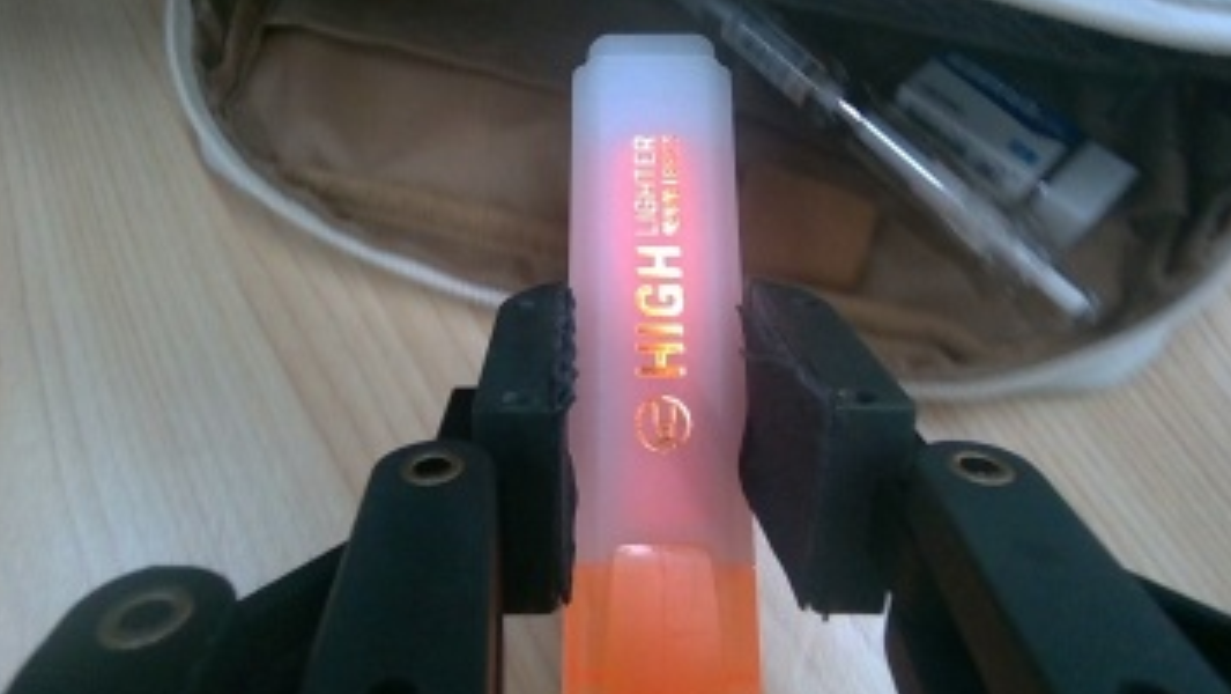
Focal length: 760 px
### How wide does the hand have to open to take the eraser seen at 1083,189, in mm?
Just about 11 mm.

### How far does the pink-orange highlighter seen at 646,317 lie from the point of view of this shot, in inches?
3.6 in.

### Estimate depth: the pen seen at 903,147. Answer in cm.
It's 14.2 cm away.

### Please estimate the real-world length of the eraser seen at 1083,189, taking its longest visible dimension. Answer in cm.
It measures roughly 1.9 cm.

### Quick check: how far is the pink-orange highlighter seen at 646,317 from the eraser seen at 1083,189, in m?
Roughly 0.098 m.

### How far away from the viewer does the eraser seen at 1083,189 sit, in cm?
I'd say 13.7 cm.

